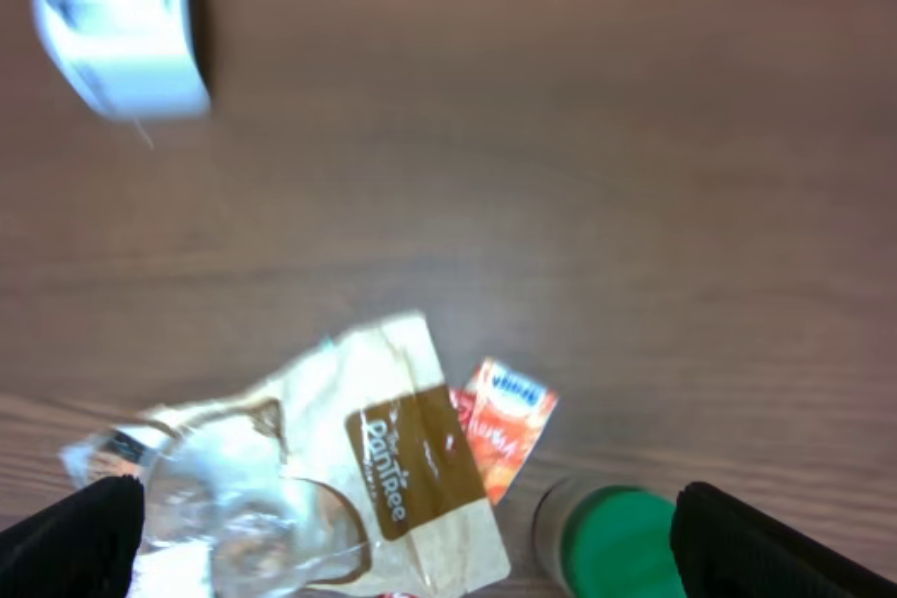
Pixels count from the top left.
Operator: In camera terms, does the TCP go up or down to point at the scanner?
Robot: In the picture, up.
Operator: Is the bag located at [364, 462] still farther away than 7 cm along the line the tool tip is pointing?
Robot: yes
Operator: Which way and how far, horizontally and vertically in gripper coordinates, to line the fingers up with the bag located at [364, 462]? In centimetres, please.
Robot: Move 2.5 cm to the left and 12.5 cm down.
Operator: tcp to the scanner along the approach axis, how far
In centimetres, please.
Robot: I'd say 30.9 cm.
